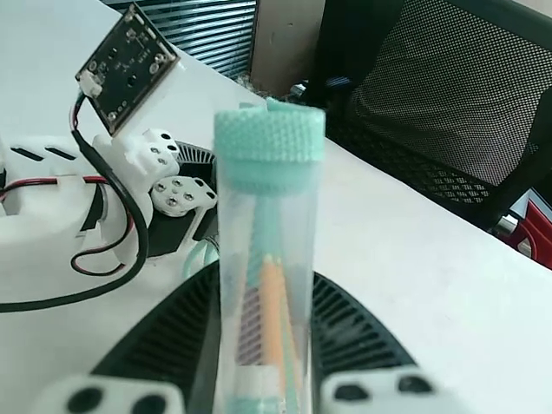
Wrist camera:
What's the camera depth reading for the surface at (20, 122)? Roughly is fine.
roughly 42 centimetres

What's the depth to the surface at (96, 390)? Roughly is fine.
roughly 8 centimetres

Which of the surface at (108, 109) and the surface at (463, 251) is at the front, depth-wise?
the surface at (108, 109)

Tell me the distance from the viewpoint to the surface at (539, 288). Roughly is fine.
roughly 43 centimetres

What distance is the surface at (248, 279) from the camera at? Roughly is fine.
roughly 11 centimetres

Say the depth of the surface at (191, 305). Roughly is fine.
roughly 11 centimetres

